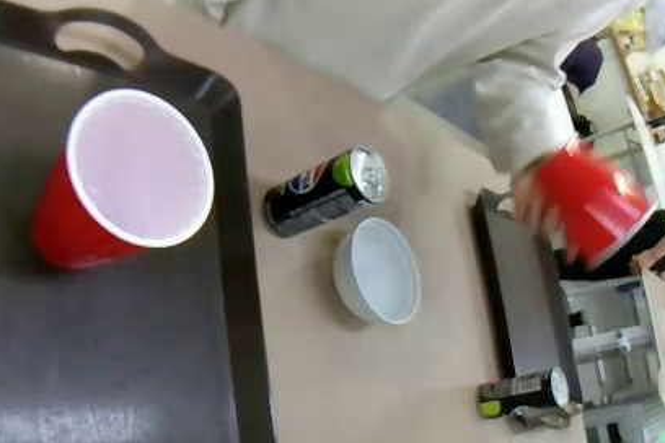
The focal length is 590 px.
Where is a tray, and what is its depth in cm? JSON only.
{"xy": [96, 398], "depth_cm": 36.5}
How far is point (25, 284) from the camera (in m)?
0.338
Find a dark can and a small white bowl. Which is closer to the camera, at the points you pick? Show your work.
Dark can: pixel (346, 184), depth: about 48.1 cm
Small white bowl: pixel (375, 266), depth: about 63.3 cm
Compare the depths: 48.1 < 63.3
Closer: dark can
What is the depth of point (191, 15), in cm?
50.9
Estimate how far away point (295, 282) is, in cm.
55.6
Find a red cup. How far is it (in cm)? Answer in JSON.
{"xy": [129, 189], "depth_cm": 36.6}
